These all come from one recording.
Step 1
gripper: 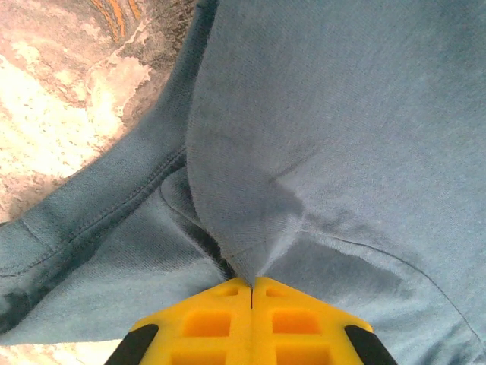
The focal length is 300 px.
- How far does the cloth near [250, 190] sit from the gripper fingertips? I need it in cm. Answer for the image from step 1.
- Roughly 3.6 cm.
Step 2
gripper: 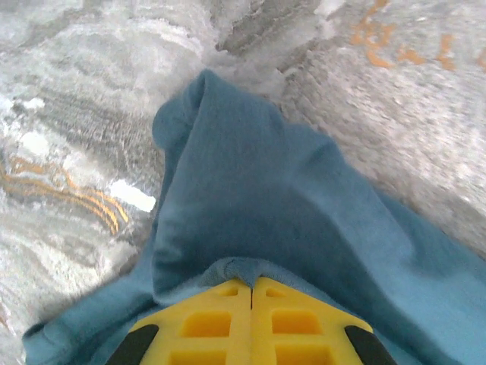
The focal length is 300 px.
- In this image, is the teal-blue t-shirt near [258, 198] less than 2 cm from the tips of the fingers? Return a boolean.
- False
